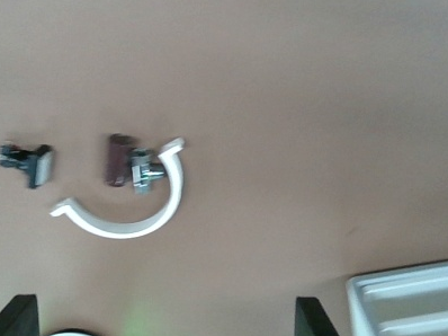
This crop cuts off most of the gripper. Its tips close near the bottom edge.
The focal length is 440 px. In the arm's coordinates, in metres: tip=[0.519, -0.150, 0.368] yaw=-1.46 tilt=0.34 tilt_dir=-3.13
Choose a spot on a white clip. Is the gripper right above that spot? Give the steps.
White clip: pixel (125, 230)
Where the gripper would land: (194, 74)
Error right in the picture: about -0.099 m
Error up in the picture: about -0.211 m
Picture right, in the arm's axes = (cos(yaw), sin(yaw)) = (cos(-1.46), sin(-1.46)) = (0.111, -0.994)
Picture up, in the arm's axes = (-sin(yaw), cos(yaw)) = (0.994, 0.111)
Move = error right * picture right + error up * picture up = -0.099 * (0.111, -0.994) + (-0.211) * (0.994, 0.111) = (-0.221, 0.075) m
Target = tip + move = (0.519, -0.150) + (-0.221, 0.075) = (0.298, -0.075) m
Length of the move = sqrt((-0.221)^2 + 0.075^2) = 0.233 m
Lined up (within 0.02 m)? 0.233 >= 0.02, so no
